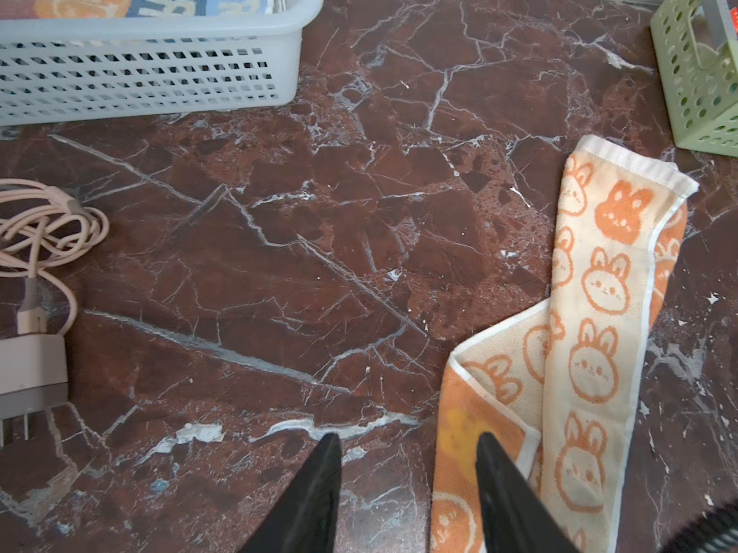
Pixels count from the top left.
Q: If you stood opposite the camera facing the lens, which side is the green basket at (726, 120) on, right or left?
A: Left
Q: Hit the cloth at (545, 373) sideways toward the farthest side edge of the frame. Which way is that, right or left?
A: Left
